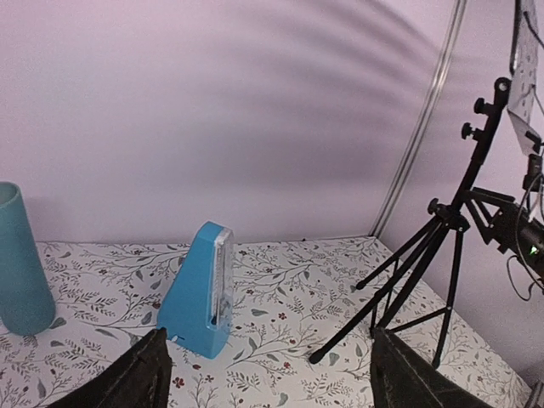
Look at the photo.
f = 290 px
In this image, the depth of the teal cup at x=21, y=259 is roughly 26.1 cm.
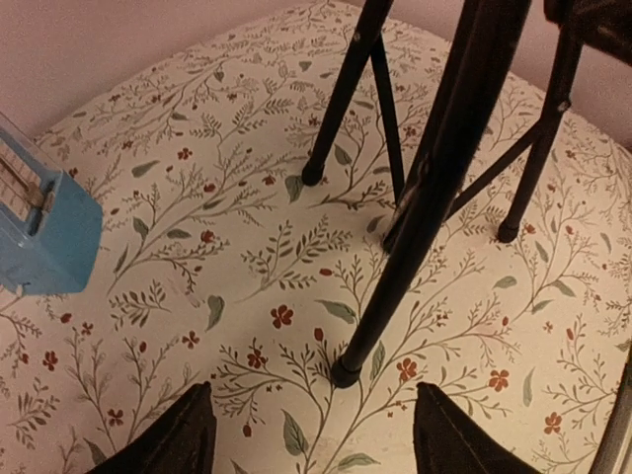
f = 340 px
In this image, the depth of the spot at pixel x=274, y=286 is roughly 24.8 cm.
